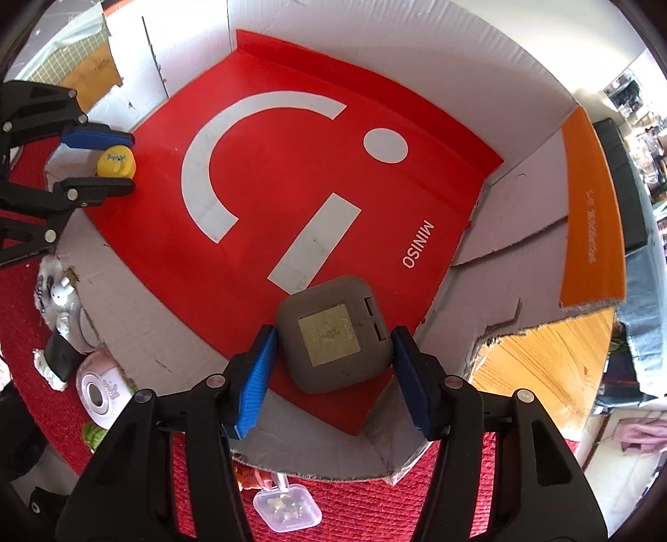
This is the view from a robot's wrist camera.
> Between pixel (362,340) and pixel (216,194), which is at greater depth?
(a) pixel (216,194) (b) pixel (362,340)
(a) pixel (216,194)
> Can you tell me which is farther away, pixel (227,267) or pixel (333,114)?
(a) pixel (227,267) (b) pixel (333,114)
(b) pixel (333,114)
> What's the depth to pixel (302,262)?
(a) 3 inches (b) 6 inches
(b) 6 inches
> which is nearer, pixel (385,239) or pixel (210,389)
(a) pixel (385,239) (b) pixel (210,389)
(b) pixel (210,389)
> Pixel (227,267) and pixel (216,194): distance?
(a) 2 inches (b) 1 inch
(a) 2 inches
